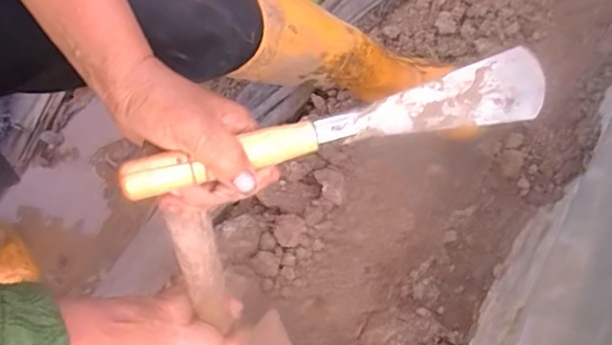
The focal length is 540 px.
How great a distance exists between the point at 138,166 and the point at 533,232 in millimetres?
561

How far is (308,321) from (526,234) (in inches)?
12.16

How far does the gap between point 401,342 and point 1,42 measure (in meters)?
0.53

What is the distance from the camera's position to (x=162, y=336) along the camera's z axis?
1.423ft

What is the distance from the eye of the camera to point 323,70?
2.076ft

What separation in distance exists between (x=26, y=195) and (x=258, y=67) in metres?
0.78

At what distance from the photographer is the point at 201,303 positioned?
0.45 meters

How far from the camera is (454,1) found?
0.83 meters

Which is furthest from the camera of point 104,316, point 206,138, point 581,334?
point 581,334

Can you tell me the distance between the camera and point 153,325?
432 mm

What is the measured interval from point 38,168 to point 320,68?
0.78 metres

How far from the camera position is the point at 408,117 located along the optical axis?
373mm

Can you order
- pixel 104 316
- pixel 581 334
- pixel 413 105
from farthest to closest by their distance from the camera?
pixel 581 334 → pixel 104 316 → pixel 413 105

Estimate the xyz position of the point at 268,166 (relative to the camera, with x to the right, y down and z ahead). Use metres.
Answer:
(-0.024, -0.004, 0.340)

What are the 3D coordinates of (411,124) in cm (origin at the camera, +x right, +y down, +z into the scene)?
(7.4, -3.4, 37.6)

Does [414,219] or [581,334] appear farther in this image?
[414,219]

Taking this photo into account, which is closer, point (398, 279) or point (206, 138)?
point (206, 138)

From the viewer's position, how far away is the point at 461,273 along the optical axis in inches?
27.38

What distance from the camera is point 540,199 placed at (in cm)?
70.3

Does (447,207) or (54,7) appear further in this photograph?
(447,207)

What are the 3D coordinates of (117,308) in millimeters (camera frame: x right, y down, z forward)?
(-148, 107, 422)

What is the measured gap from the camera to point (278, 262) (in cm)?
72.2

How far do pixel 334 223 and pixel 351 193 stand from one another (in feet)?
0.16
